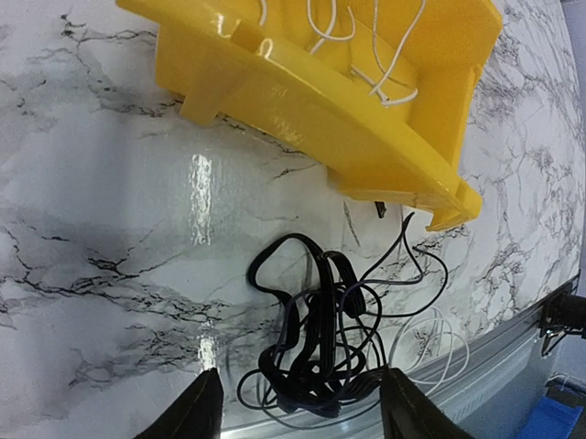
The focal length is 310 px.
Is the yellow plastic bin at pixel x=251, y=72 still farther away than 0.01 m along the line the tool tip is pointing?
yes
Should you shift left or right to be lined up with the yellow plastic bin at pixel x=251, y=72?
left
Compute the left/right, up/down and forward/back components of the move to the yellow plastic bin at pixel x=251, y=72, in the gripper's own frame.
0.013 m left; 0.093 m up; 0.022 m forward
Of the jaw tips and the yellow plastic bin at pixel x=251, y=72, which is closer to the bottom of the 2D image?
the jaw tips
